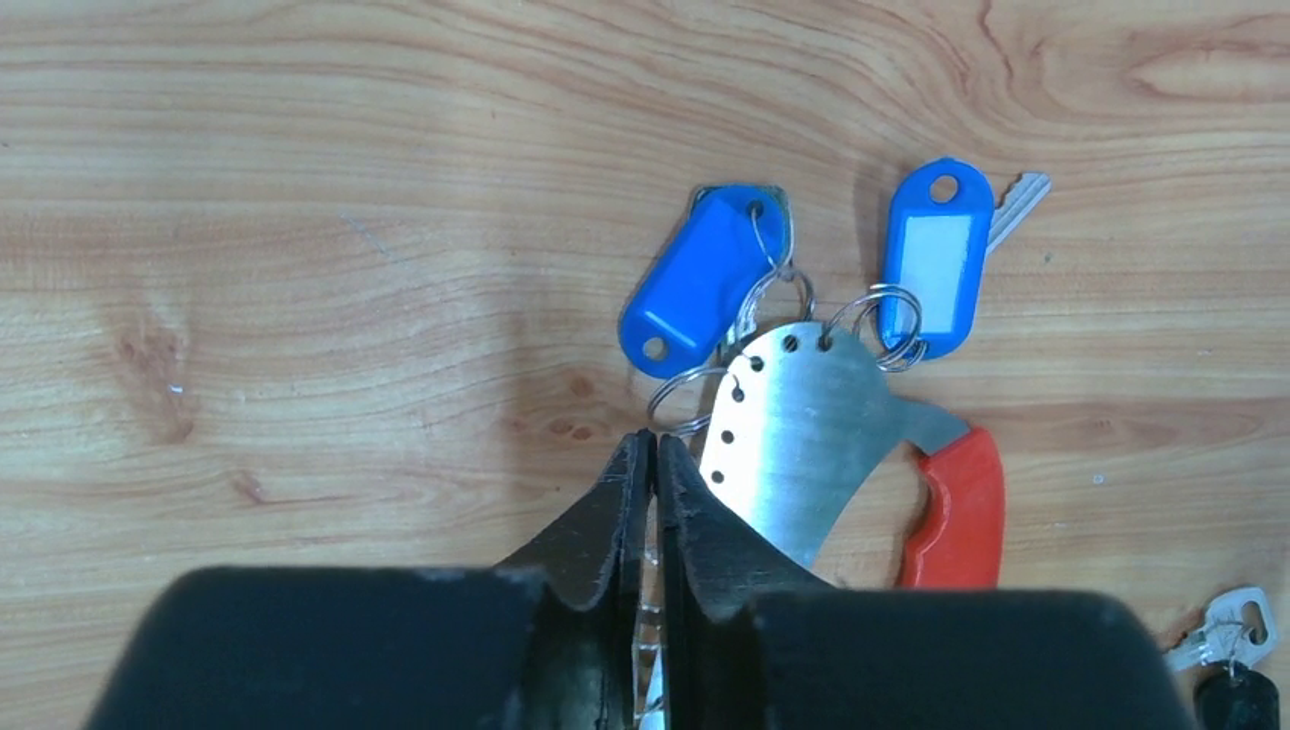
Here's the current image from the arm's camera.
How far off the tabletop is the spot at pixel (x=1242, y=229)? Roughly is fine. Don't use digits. Zero inches
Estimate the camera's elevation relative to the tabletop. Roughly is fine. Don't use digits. Six inches
